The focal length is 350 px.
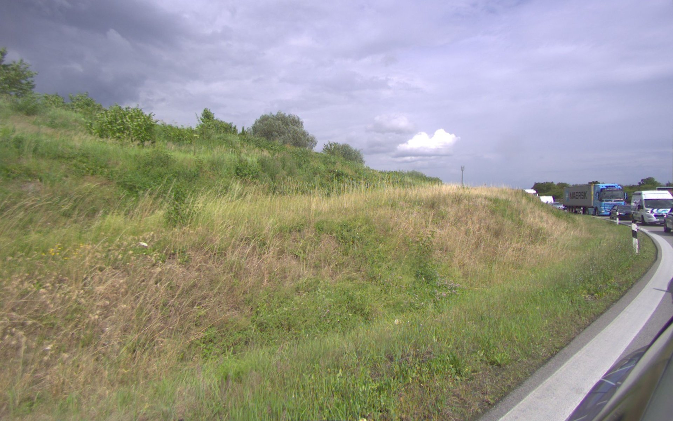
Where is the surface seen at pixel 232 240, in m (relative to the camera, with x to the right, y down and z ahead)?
(-1.75, 0.58, 6.13)

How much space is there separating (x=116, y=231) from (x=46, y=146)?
6.56 meters

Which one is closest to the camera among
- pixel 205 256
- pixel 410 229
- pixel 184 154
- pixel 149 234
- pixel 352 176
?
pixel 205 256

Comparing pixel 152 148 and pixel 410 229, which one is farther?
pixel 152 148

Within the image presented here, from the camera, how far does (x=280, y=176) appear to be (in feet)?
50.7

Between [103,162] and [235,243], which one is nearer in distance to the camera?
[235,243]

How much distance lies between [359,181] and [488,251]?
959 cm

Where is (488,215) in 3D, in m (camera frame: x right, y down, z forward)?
(6.62, 0.36, 14.67)

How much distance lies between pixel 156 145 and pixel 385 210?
9.66 m

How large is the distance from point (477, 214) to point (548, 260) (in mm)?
3226

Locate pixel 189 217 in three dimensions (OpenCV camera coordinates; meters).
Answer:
(-2.67, 0.20, 6.54)

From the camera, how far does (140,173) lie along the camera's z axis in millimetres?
11003

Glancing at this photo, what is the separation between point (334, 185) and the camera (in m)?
18.3

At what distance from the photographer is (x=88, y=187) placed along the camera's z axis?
960 cm

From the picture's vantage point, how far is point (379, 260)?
7.60 metres

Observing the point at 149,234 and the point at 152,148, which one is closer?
the point at 149,234

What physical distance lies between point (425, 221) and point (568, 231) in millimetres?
13530

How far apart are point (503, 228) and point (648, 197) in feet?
72.9

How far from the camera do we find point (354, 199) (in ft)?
37.7

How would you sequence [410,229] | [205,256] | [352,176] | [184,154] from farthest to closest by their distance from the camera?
[352,176] → [184,154] → [410,229] → [205,256]

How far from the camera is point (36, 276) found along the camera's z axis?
4.14m

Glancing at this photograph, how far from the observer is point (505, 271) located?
27.8 ft

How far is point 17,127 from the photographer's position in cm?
1170
